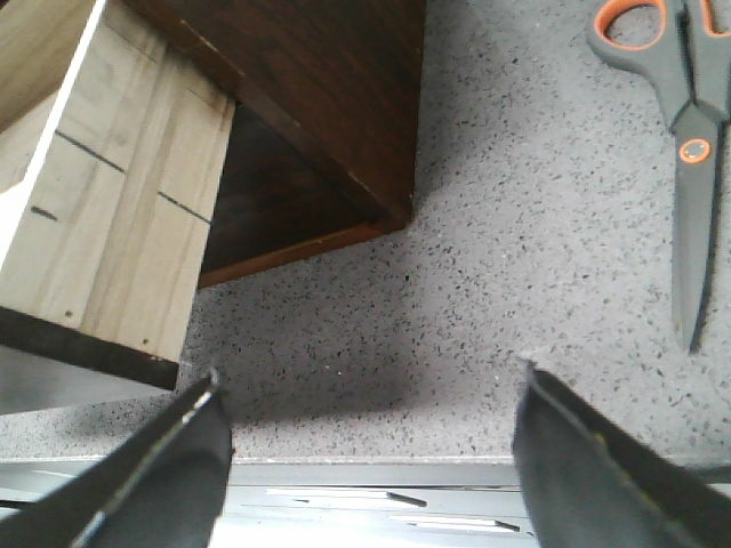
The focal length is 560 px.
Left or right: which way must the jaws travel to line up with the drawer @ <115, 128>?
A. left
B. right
A
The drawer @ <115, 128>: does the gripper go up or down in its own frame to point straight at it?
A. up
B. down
A
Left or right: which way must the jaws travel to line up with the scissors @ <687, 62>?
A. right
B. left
A
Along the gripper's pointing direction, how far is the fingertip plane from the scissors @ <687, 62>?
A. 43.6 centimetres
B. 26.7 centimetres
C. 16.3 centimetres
C
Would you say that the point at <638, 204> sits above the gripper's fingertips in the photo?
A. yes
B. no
A
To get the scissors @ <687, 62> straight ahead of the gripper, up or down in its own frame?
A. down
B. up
B
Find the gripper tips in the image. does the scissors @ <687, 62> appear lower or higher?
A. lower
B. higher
B
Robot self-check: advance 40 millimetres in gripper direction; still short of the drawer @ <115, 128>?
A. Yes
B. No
A
